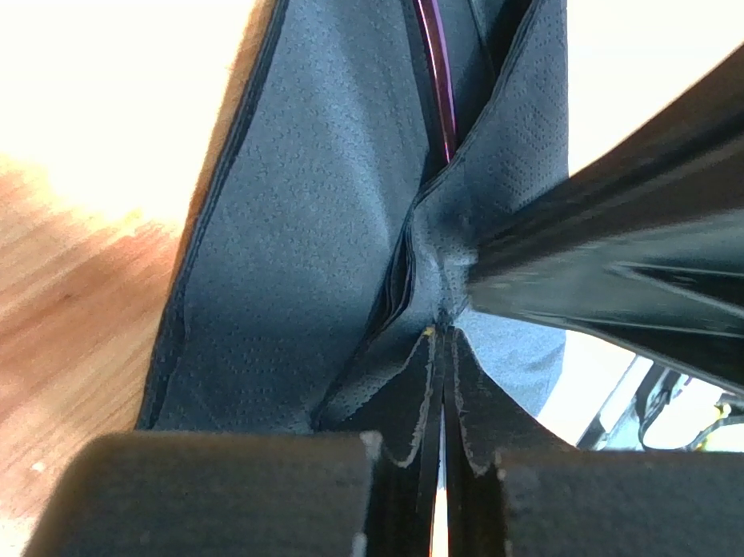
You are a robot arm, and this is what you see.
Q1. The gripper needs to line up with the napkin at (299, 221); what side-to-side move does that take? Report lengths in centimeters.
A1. Left 2.7 centimeters

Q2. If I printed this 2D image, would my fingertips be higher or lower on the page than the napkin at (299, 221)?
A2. Lower

